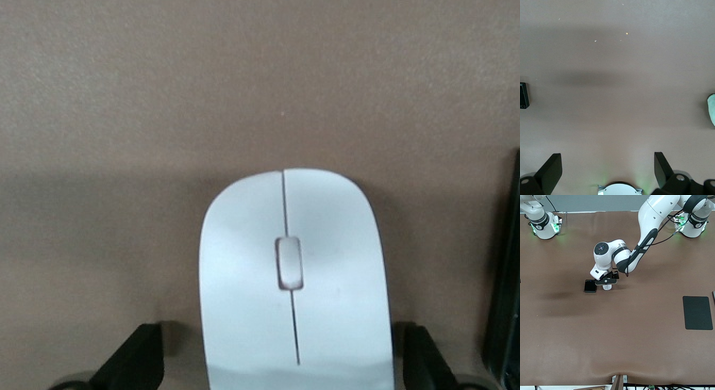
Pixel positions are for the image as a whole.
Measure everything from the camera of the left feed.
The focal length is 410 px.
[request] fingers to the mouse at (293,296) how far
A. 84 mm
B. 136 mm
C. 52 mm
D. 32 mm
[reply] C
